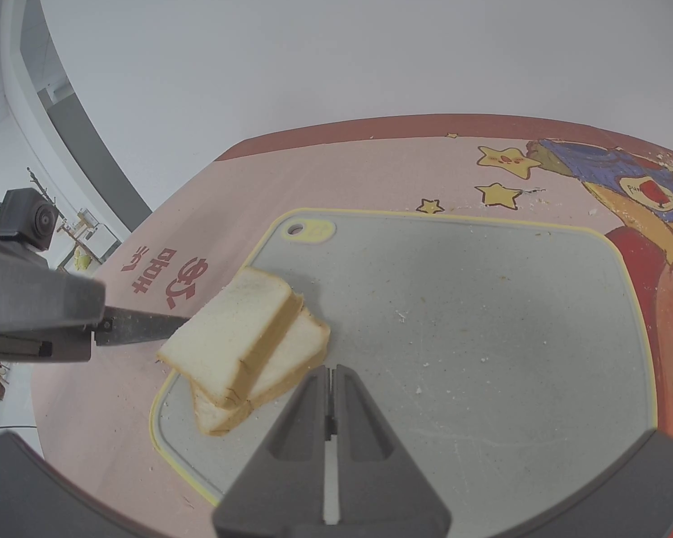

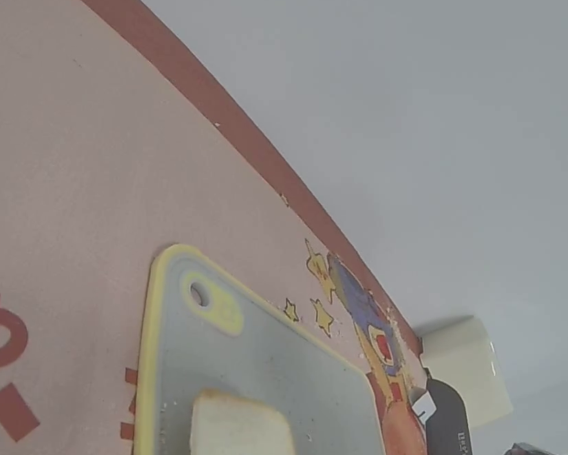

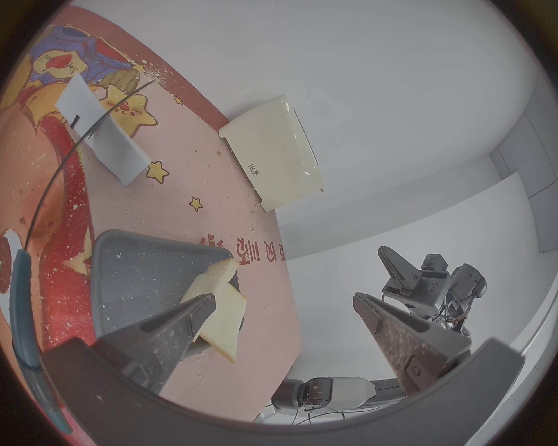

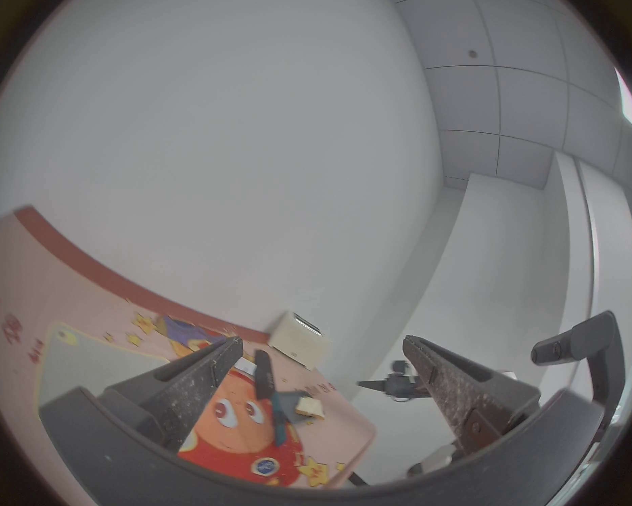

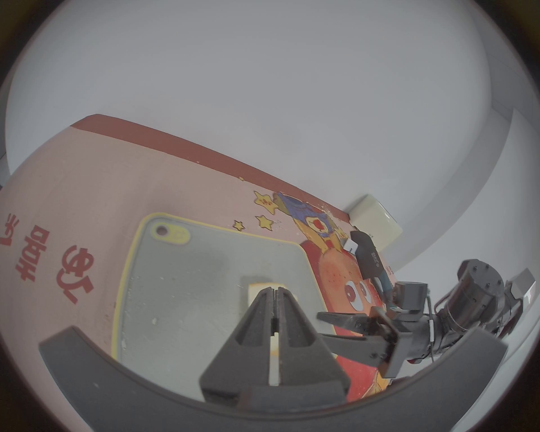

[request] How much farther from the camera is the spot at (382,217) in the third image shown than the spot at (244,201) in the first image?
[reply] 76.5 cm
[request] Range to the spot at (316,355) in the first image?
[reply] 9.9 cm
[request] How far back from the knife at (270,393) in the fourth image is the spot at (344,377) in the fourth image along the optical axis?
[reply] 99.3 cm
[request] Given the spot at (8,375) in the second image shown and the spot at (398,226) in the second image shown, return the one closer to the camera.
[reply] the spot at (8,375) in the second image shown
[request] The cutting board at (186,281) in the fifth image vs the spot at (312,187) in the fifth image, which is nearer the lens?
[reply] the cutting board at (186,281) in the fifth image
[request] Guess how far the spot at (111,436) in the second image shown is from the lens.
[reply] 9.6 cm
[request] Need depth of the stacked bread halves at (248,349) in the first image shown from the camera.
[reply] 9.1 cm
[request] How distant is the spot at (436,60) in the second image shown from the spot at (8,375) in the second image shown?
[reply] 45.5 cm
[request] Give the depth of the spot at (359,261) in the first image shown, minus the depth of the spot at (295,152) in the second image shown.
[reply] -30.8 cm
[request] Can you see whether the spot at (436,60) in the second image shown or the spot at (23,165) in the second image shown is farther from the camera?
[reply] the spot at (436,60) in the second image shown
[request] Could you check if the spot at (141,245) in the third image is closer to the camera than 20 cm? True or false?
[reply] true
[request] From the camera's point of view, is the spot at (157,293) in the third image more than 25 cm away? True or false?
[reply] false
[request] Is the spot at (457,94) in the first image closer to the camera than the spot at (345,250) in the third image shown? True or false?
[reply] true
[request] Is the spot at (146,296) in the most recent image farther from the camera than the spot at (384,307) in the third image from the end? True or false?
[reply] true
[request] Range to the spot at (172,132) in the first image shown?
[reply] 51.4 cm
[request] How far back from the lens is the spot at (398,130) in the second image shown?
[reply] 44.7 cm
